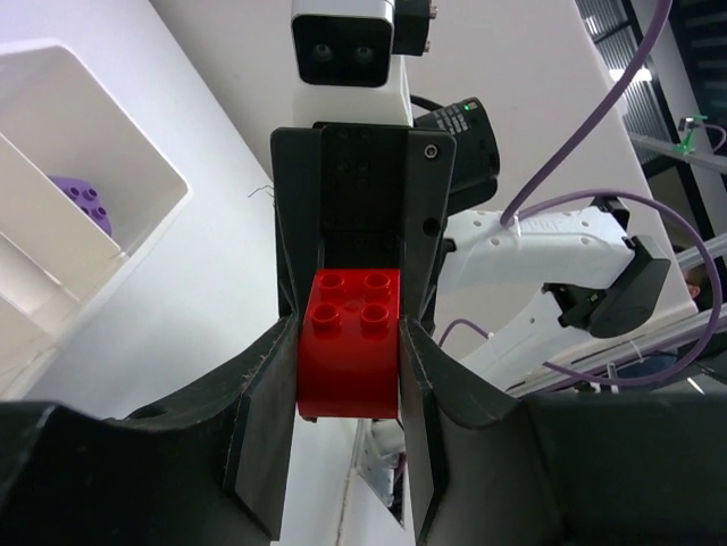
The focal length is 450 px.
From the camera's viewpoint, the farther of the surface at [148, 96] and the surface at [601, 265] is the surface at [148, 96].
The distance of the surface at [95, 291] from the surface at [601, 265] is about 38.6 cm.
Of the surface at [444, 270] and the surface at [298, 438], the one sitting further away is the surface at [298, 438].
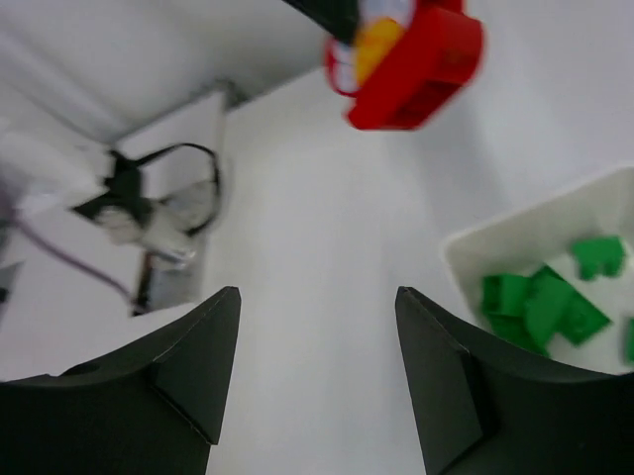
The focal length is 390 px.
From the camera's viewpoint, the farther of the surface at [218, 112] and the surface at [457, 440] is the surface at [218, 112].
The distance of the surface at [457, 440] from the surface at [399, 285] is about 30.4 cm.
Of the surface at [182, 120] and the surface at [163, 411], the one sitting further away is the surface at [182, 120].
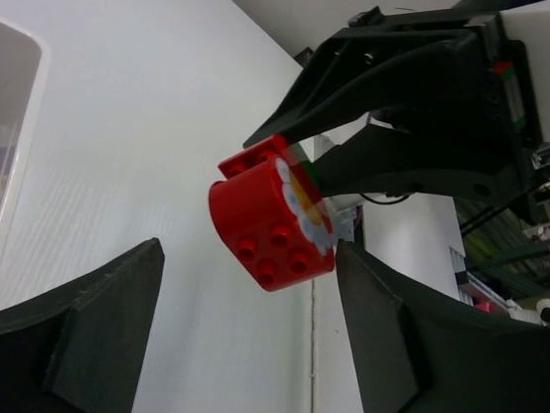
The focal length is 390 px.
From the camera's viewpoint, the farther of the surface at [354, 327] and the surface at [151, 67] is the surface at [151, 67].
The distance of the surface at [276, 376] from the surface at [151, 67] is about 36.7 cm.
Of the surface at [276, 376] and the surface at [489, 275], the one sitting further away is the surface at [489, 275].
